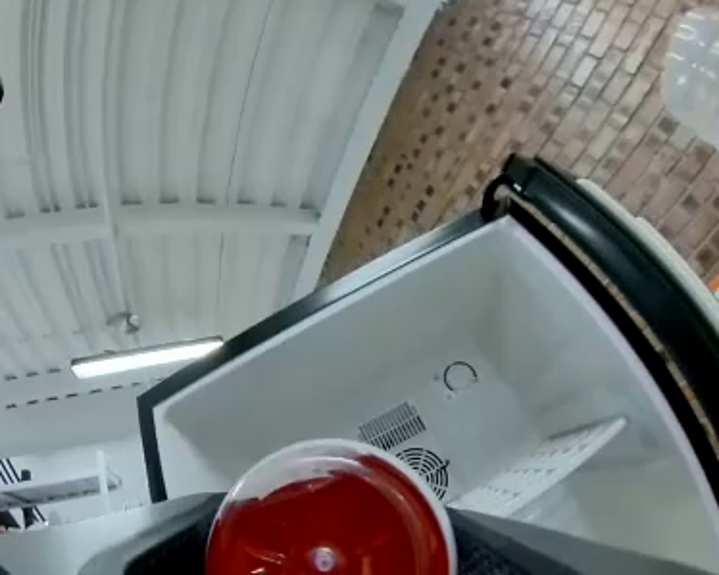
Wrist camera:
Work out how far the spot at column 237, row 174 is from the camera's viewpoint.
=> I'd estimate 1.80 m.
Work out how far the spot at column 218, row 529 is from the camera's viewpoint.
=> I'd estimate 0.07 m.
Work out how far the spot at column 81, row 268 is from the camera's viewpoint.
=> I'd estimate 1.54 m.
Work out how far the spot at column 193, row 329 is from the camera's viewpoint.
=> I'd estimate 2.48 m.
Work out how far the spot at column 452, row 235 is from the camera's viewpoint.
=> I'd estimate 0.27 m.
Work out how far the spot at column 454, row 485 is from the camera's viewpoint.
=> I'd estimate 0.30 m.
